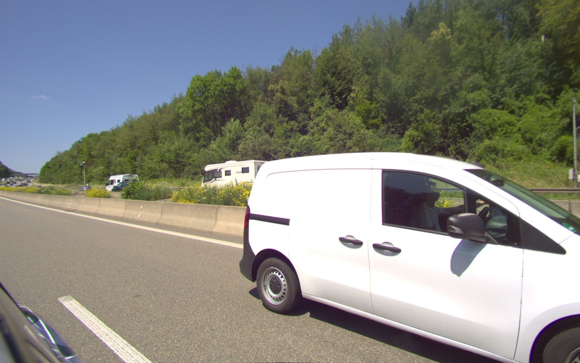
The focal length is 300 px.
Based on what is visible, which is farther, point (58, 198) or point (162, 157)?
point (162, 157)

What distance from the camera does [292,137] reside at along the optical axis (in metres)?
46.2

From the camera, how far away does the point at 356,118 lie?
1556 inches

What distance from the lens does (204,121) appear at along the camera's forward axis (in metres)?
67.5

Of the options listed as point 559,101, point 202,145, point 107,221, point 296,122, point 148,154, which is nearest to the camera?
point 107,221

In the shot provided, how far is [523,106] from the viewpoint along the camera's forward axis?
29.6 meters

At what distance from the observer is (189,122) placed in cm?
7551

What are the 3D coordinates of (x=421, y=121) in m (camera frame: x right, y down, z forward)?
(14.14, -5.97, 31.35)

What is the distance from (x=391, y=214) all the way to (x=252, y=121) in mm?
58027

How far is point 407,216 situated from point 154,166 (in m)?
70.0

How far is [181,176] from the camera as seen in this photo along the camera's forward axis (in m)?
63.1

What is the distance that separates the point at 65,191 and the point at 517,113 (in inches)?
1681

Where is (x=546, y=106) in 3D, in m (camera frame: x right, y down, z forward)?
(24.97, -6.83, 28.84)

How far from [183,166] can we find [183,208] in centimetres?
5965

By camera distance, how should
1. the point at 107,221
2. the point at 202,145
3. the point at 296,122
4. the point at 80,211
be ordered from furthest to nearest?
the point at 202,145
the point at 296,122
the point at 80,211
the point at 107,221

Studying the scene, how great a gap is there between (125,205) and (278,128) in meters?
37.9

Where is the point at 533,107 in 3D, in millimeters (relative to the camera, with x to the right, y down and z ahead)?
(23729, -6823, 28893)

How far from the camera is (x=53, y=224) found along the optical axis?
481 inches

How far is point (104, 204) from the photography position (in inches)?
611

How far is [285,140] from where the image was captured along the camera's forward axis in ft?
152

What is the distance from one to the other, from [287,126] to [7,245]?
40.7m

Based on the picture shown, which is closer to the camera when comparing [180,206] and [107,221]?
[180,206]
